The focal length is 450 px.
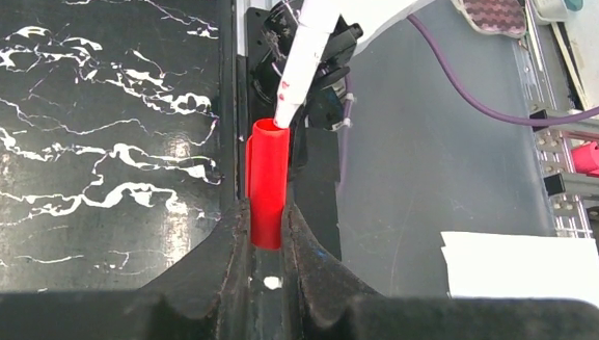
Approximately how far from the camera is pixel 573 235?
0.722 m

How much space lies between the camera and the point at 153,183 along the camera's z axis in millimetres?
437

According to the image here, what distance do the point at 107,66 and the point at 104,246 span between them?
185 millimetres

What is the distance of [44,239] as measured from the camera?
0.379 meters

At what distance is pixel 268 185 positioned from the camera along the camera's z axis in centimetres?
13.6

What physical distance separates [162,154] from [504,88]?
0.569m

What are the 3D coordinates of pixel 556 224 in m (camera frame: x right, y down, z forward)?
(0.394, 0.082, 0.710)

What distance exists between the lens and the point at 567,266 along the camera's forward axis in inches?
26.74

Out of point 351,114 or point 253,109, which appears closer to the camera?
point 253,109

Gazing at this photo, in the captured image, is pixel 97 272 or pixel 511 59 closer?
pixel 97 272

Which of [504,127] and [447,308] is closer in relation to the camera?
[447,308]

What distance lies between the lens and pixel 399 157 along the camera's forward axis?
1.964ft

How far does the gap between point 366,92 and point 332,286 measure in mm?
545

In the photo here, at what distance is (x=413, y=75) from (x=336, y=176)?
0.221 metres

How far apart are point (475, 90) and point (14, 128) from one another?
2.066 feet

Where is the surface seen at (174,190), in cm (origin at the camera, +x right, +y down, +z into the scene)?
(-12.6, 2.1, 44.6)

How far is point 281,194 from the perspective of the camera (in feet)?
0.456

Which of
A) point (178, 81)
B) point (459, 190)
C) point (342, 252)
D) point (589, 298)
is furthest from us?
point (589, 298)

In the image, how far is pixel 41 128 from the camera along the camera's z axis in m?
0.402

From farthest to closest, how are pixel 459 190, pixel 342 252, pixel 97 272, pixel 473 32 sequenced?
1. pixel 473 32
2. pixel 459 190
3. pixel 342 252
4. pixel 97 272

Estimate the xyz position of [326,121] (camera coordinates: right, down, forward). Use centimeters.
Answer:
(3.2, -5.9, 54.5)

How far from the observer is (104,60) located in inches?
17.65

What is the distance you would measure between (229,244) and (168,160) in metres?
0.368
